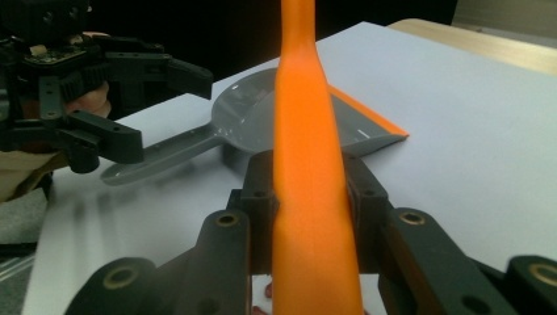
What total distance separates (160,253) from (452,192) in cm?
22.2

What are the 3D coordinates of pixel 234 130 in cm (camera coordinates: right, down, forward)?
(-4.3, -2.6, 28.5)

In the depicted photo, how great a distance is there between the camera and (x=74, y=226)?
0.26m

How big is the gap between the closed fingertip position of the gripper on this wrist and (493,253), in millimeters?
142

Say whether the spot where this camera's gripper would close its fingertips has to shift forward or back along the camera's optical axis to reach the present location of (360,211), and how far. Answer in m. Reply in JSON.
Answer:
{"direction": "back", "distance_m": 0.040}

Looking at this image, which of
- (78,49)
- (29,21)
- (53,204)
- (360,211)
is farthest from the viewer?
(53,204)

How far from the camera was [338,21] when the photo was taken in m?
0.83

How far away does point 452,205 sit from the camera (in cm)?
19.9

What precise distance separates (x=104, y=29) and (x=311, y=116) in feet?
2.17

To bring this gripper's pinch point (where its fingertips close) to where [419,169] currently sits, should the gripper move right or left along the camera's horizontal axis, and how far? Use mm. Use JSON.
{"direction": "right", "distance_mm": 104}

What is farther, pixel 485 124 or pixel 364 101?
pixel 364 101

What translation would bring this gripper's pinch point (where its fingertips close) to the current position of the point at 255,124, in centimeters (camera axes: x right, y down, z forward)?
(-3.4, -4.3, 20.2)

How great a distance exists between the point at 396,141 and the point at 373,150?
24 millimetres

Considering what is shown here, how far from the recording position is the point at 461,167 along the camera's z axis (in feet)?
0.73

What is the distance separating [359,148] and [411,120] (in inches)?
3.04

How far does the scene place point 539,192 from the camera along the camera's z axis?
193mm

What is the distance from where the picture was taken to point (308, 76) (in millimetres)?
87

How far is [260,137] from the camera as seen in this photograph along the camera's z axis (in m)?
0.29

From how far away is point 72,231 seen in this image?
25.2cm

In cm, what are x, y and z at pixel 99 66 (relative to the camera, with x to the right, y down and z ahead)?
(-12.7, -6.4, 20.1)

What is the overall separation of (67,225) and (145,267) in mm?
263

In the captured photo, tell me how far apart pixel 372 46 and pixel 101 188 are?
0.39m

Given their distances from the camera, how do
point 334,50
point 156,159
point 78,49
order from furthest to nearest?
point 334,50 > point 156,159 > point 78,49

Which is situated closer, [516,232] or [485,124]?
[516,232]

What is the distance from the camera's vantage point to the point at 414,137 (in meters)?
0.26

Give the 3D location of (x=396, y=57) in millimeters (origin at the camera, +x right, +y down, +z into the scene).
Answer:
(155, -131, 374)

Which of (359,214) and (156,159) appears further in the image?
(156,159)
